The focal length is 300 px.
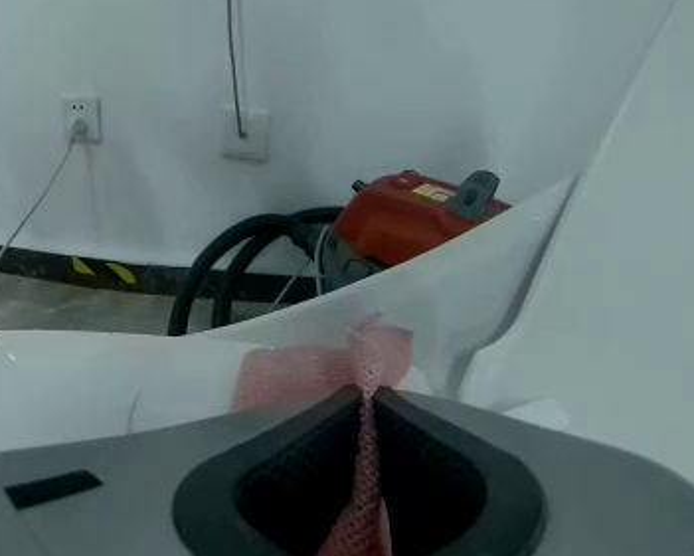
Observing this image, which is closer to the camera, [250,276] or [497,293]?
[497,293]

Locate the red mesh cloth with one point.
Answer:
[327, 380]

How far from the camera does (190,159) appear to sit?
1.751 ft

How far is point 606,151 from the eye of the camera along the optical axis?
94mm

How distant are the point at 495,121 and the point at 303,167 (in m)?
0.43

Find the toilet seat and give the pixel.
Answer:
[70,374]

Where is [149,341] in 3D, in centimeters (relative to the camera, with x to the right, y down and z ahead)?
(-9.4, 3.2, 13.1)

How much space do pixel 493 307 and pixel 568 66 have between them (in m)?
0.72

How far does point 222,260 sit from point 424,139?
50.4cm

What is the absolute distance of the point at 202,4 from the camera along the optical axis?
36.9 centimetres

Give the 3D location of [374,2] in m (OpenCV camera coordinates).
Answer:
(0.042, -0.483, 0.402)

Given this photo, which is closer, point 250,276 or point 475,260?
point 475,260

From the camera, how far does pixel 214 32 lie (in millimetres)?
403

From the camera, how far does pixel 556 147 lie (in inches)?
20.62

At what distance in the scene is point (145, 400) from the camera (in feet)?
0.36

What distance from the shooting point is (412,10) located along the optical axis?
1.357ft

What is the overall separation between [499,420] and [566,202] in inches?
3.96

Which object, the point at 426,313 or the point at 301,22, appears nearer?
the point at 426,313

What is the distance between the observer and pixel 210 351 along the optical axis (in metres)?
0.14
